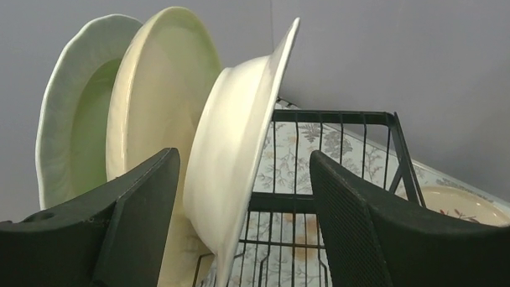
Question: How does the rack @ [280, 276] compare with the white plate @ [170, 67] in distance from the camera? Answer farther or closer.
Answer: farther

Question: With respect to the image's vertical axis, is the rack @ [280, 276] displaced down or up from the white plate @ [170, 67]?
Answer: down

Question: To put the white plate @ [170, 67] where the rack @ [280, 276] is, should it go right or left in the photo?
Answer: right

